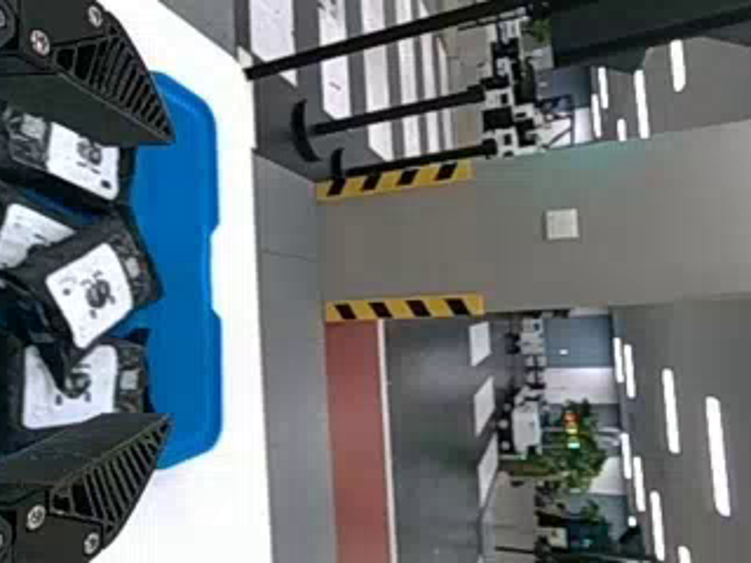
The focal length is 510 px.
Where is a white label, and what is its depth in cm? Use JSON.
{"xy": [85, 287], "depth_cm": 35.2}
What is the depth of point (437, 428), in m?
4.837
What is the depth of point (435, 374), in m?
4.877
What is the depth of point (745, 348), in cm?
459.5
